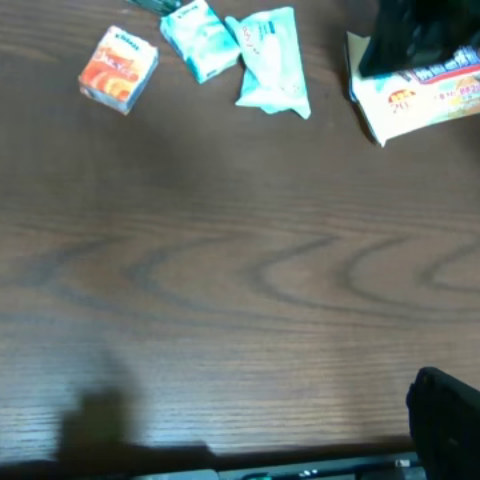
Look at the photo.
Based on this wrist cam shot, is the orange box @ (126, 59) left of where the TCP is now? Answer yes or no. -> Yes
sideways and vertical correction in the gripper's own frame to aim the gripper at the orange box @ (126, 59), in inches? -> Left by 2.6 inches and up by 1.8 inches.
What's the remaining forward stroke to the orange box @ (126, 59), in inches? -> Approximately 15.2 inches.
